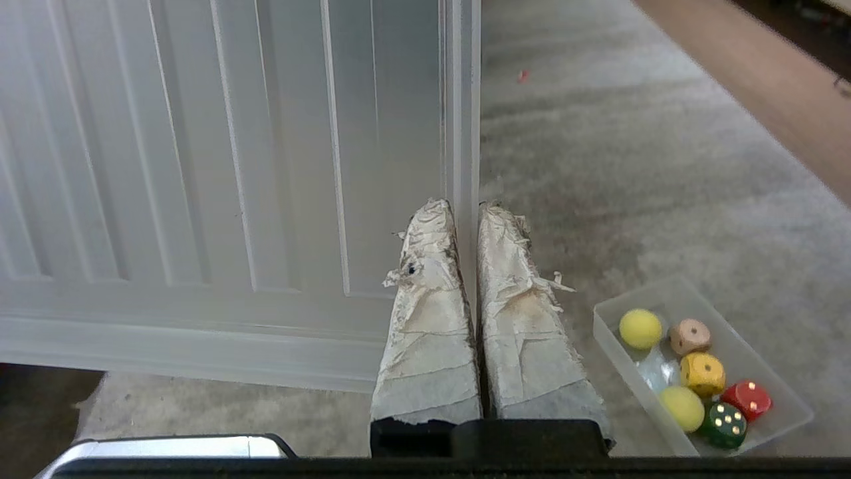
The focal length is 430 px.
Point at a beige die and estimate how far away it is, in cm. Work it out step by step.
Location: (689, 336)
Opposite edges: (685, 319), (694, 351)
Apparent span = √((694 - 685)² + (351 - 319)²) = 33 px
Actual span ≈ 5.1 cm
Depth = focal length × actual span / apparent span = 430 × 5.1 / 33 = 66.5 cm
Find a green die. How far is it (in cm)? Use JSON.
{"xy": [725, 424], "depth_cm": 59.9}
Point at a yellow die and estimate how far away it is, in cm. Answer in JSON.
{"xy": [702, 374], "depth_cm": 64.6}
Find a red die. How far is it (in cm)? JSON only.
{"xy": [748, 399], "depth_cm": 61.5}
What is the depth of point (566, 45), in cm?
143.0
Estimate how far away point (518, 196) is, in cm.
99.9
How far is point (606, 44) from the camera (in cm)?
140.8
